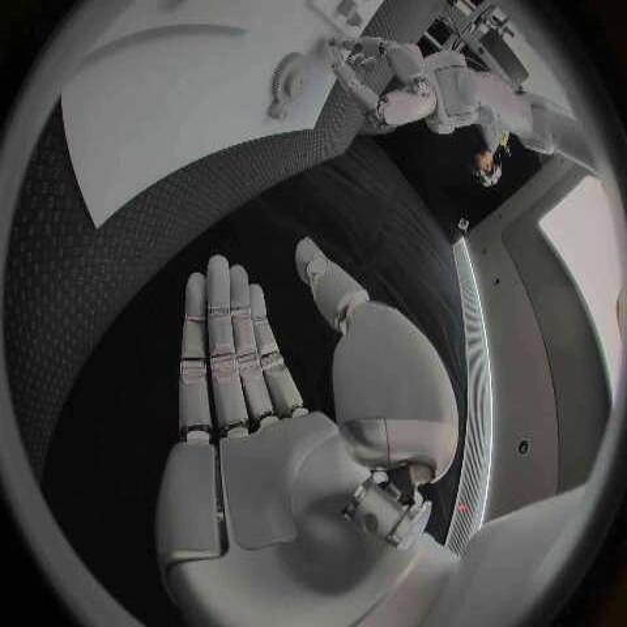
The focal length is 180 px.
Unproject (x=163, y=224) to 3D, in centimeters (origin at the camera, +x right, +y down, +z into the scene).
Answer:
(-17.3, -8.2, 15.4)

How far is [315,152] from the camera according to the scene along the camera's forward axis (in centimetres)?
40.4

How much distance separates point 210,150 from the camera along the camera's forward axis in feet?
0.486

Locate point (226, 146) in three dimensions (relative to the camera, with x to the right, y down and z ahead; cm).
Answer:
(-10.3, -16.1, 16.4)

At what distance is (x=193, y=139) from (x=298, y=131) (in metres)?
0.229

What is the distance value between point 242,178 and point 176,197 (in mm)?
119

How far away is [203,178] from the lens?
6.59 inches

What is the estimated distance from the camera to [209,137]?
0.133 meters

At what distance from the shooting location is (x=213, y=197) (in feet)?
0.687

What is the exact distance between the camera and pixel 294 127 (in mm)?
247

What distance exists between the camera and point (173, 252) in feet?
0.647

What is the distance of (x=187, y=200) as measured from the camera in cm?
16.8

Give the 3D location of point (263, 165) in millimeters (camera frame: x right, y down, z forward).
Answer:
(-84, -207, 264)

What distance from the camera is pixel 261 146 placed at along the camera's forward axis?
22.3 cm

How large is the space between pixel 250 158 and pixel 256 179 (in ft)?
0.180
